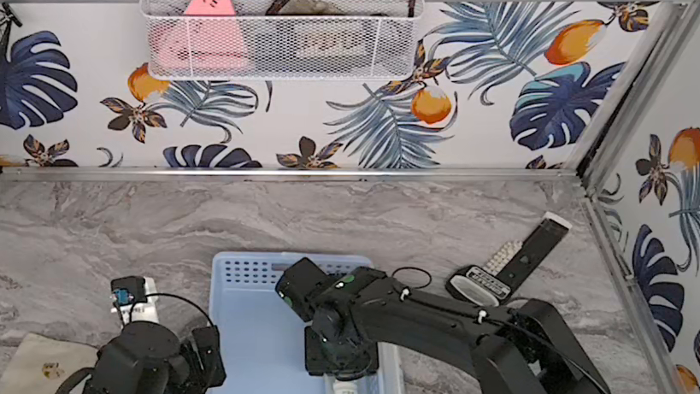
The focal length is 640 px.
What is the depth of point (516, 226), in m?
1.160
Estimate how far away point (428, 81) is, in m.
1.126
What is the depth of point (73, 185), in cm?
121.9
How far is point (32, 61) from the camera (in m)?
1.089
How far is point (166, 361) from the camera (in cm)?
58.0
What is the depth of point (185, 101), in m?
1.161
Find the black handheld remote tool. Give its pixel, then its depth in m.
(512, 261), 1.100 m
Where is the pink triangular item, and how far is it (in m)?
(204, 37), 0.883 m
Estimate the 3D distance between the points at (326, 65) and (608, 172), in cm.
65.3
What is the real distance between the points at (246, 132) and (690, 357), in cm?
83.1
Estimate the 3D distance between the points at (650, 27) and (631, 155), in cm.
23.8
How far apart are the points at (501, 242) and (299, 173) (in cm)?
40.5
